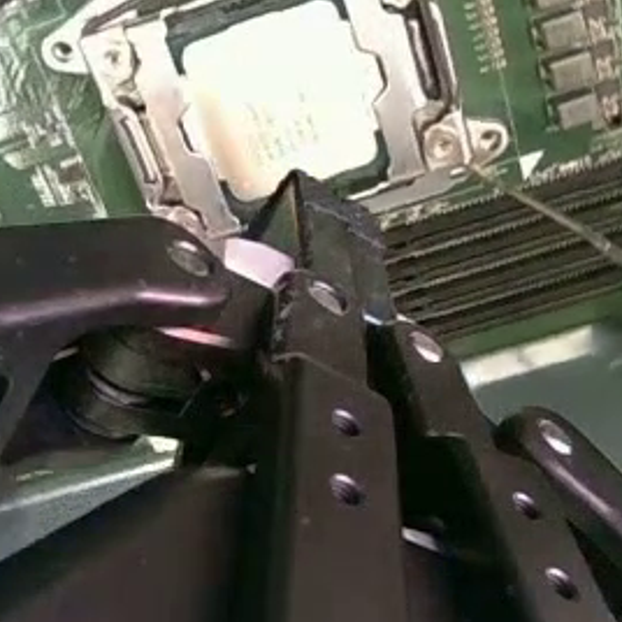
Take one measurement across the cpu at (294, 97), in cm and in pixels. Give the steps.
Actual size ≈ 4.8 cm
Endpoints: (186, 128), (376, 74)
Apparent size = √((376 − 186)² + (128 − 74)²) = 198 px
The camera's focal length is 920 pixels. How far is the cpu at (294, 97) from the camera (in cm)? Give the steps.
Depth = focal length × actual size / apparent size = 920 × 4.8 / 198 = 22.3 cm
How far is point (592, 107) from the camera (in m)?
0.229
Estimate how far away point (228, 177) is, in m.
0.235
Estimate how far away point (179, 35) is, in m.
0.221
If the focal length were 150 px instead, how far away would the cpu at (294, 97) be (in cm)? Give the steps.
Depth = focal length × actual size / apparent size = 150 × 4.8 / 198 = 3.6 cm
